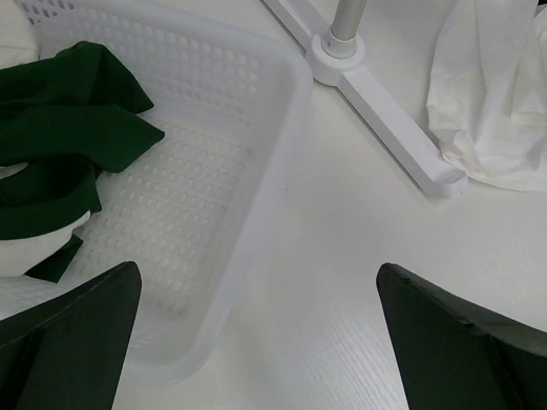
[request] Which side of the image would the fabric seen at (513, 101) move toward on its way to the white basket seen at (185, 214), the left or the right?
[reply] left
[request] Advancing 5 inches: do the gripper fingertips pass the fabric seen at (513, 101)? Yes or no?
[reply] no
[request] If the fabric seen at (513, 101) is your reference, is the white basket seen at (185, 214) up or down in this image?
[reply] down
